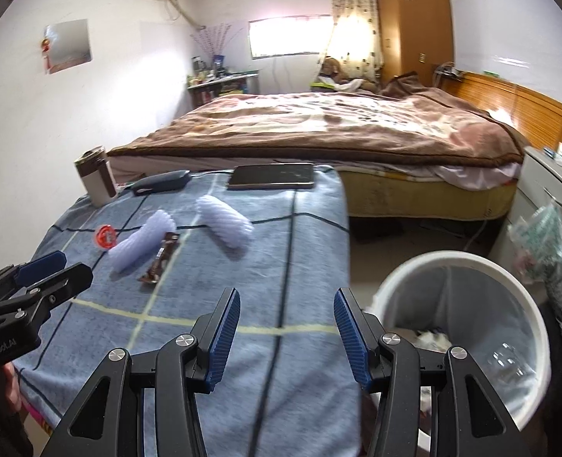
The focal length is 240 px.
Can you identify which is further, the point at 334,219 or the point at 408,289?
the point at 334,219

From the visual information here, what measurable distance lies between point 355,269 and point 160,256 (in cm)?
75.7

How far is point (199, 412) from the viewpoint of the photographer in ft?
0.459

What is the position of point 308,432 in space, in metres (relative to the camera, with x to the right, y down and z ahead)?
(0.019, 0.149, 0.127)

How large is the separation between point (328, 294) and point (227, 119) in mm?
1168

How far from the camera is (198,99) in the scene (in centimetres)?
231.4

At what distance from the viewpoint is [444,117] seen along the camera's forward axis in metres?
0.916

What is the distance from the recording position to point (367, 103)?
135.3 cm

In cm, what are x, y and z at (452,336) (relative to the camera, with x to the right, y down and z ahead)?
(25.7, 15.9, 26.1)

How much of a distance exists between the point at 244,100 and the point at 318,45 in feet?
4.276

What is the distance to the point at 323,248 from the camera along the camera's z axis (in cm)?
27.1

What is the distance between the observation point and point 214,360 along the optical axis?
72mm

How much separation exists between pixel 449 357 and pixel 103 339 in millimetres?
306

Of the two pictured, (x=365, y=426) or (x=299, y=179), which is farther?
(x=299, y=179)

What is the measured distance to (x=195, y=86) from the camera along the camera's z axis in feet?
6.979

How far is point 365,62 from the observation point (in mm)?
2054

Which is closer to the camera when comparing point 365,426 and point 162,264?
point 365,426
